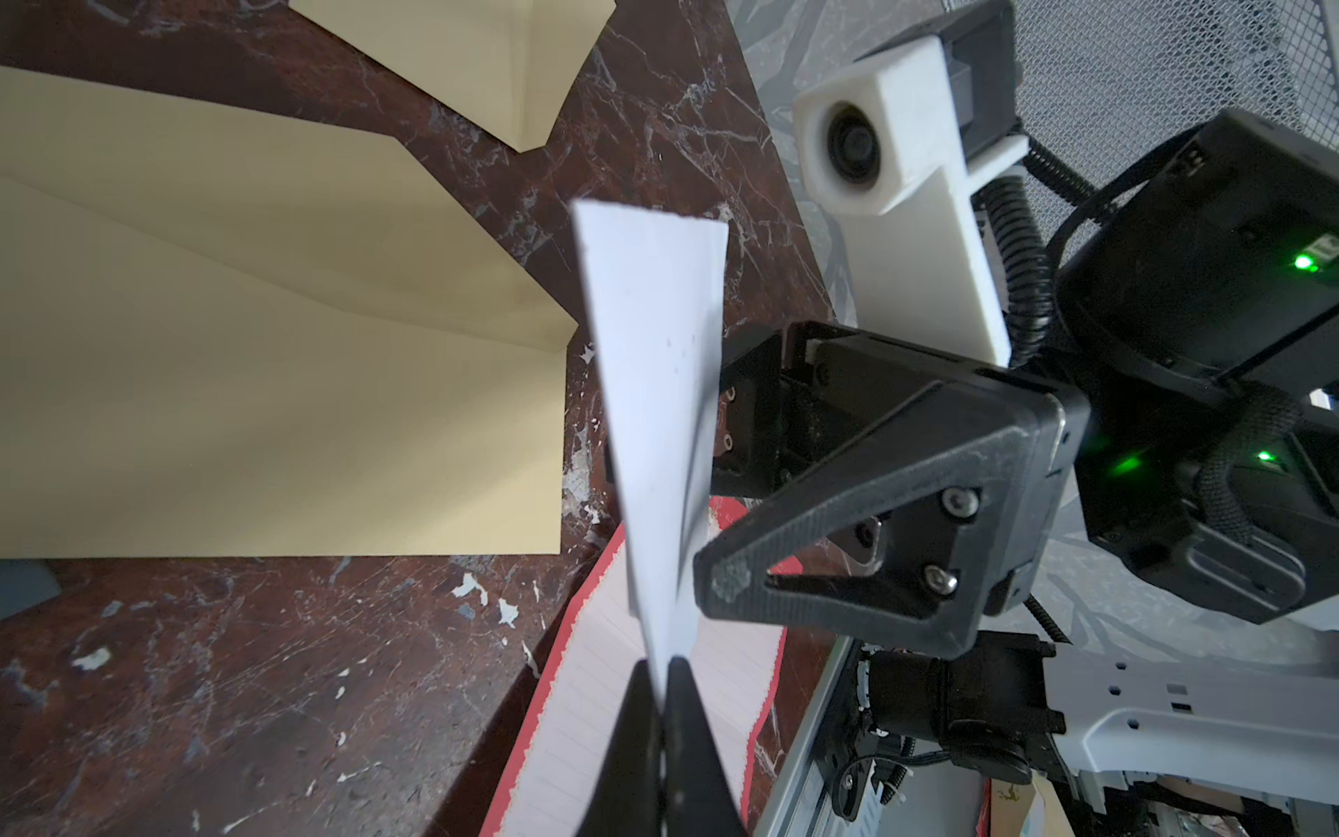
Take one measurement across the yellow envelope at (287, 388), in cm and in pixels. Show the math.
Real span ≈ 16.7 cm
Opposite edges: (287, 118), (287, 554)
Span in the image = 554 - 118 = 436 px
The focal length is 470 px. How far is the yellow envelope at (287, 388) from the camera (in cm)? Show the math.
Depth = focal length * real span / span in the image = 470 * 16.7 / 436 = 18.0 cm
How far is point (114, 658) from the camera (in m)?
0.14
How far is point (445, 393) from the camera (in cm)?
22.2
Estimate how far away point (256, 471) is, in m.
0.17
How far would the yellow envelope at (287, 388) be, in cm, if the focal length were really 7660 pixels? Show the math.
Depth = focal length * real span / span in the image = 7660 * 16.7 / 436 = 293.4 cm
